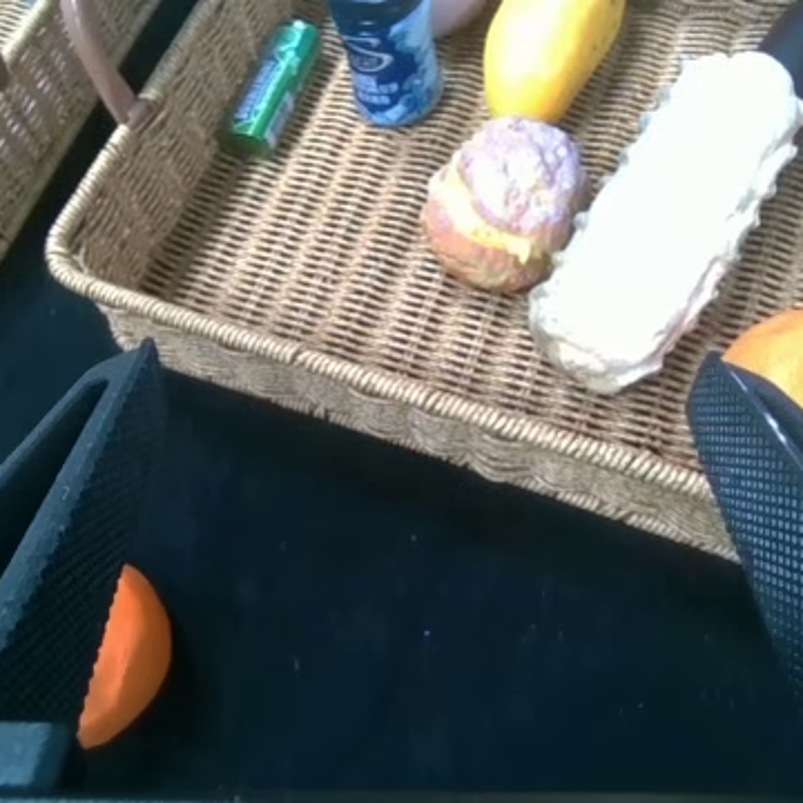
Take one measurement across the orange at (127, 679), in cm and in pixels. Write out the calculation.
Physical size ≈ 5.9 cm
Edges: (110, 741), (153, 589)
Size in the image = √((153 − 110)² + (741 − 589)²) = 158 px
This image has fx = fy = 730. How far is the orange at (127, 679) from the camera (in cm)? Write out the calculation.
Distance = focal length × physical size / size in the image = 730 × 5.9 / 158 = 27.3 cm
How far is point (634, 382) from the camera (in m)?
0.308
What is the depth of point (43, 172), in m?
0.419
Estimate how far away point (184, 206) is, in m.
0.393
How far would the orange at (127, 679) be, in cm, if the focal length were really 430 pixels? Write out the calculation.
Distance = focal length × physical size / size in the image = 430 × 5.9 / 158 = 16.1 cm
